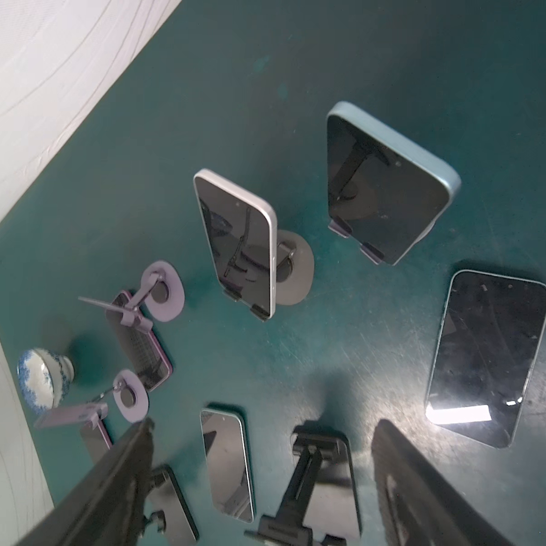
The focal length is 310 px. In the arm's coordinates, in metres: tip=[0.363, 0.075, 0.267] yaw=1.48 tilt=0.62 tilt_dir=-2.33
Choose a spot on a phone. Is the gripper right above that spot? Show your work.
Phone: pixel (497, 310)
Spot straight below the gripper: (381, 297)
Offset right in the image ~ 0.095 m
Offset up in the image ~ 0.000 m
Image right, in the arm's axes = (cos(yaw), sin(yaw)) = (cos(1.48), sin(1.48)) = (0.091, 0.996)
Image up, in the arm's axes = (-sin(yaw), cos(yaw)) = (-0.996, 0.091)
Move = offset right * image right + offset up * image up = 0.095 * (0.091, 0.996) + 0.000 * (-0.996, 0.091) = (0.009, 0.095) m
New position = tip + move = (0.363, 0.075) + (0.009, 0.095) = (0.372, 0.170) m
Length of the move = sqrt(0.009**2 + 0.095**2) = 0.095 m
Lined up (within 0.02 m)? 0.095 >= 0.02, so no
